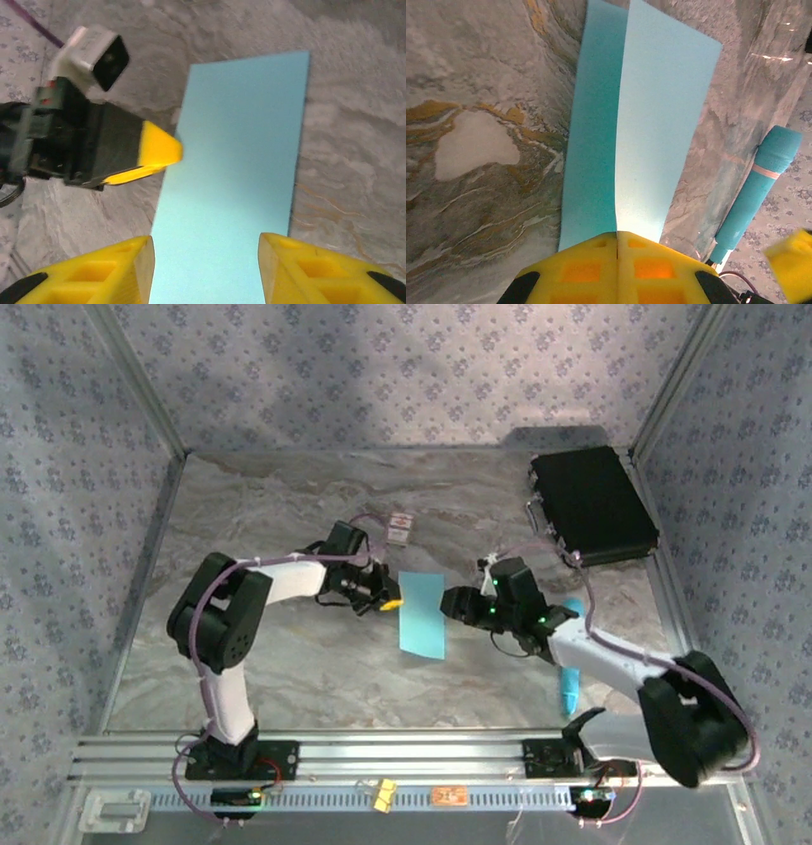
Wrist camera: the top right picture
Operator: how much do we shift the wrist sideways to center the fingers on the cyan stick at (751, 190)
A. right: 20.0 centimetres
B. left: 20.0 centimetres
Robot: A
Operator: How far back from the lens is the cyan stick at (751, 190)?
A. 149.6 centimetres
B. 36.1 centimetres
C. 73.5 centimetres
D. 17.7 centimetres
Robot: B
